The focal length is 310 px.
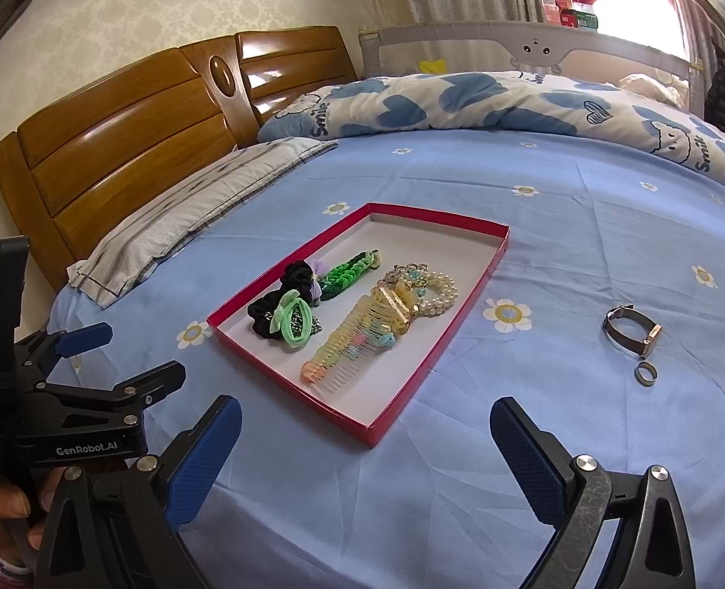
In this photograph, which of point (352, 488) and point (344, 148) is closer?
point (352, 488)

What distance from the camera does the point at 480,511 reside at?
135mm

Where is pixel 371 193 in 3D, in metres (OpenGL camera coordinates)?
(0.017, 0.178, -0.522)

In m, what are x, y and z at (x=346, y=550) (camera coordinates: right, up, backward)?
(-0.010, -0.145, -0.131)

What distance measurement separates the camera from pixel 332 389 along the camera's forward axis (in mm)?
229

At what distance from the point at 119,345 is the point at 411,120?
909 millimetres

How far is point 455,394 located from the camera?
0.207m

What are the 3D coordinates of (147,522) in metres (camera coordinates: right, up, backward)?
(-0.047, -0.049, -0.040)

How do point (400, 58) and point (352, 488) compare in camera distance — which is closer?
point (352, 488)

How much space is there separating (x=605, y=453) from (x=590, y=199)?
0.425m

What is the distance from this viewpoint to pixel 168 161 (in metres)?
0.800

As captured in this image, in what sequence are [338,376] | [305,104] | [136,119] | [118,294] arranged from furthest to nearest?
1. [305,104]
2. [136,119]
3. [118,294]
4. [338,376]

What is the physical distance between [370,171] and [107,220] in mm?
783

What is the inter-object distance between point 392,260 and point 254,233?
26.7cm

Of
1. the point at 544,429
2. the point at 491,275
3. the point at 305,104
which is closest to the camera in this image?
the point at 544,429

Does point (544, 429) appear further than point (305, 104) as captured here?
No

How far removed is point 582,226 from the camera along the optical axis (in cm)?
34.1

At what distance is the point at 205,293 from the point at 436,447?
0.343 metres

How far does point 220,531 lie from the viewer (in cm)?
14.2

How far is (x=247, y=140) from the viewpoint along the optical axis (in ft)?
3.384

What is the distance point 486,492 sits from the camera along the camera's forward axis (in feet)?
0.473

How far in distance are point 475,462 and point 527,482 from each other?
0.106 metres

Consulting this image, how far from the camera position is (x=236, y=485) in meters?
0.171
